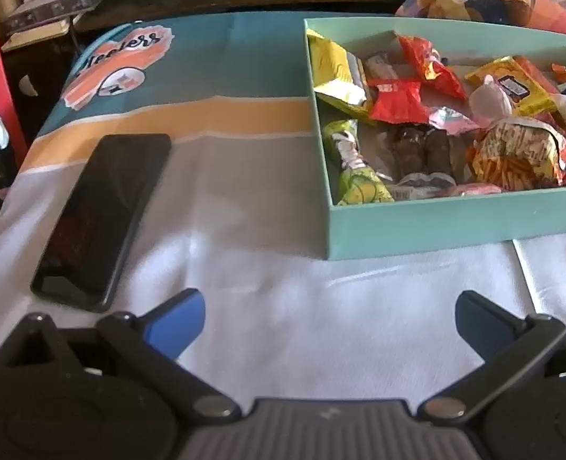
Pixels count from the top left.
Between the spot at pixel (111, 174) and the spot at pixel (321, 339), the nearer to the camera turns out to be the spot at pixel (321, 339).
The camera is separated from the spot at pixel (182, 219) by twenty-nine centimetres.
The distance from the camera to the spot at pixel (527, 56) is thirty-seven centimetres.
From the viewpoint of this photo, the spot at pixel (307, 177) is thirty centimetres away.
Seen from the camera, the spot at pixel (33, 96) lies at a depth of sixty-one centimetres.
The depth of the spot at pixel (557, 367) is eight centimetres.
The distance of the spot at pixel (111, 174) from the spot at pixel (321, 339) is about twenty-two centimetres.
